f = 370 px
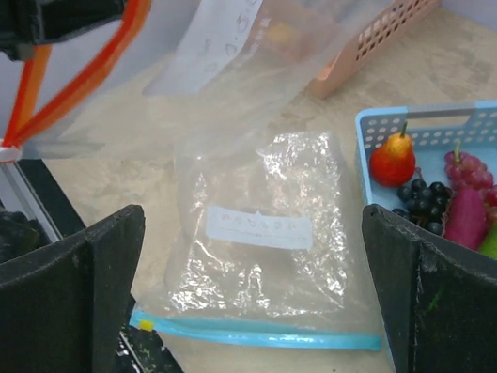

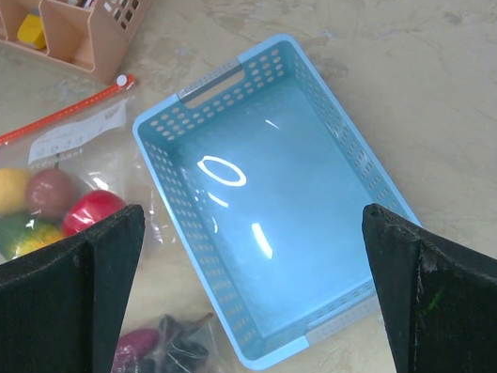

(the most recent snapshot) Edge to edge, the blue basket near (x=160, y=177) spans 211 mm.
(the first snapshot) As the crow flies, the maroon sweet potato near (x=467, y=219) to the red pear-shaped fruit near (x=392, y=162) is 103 mm.
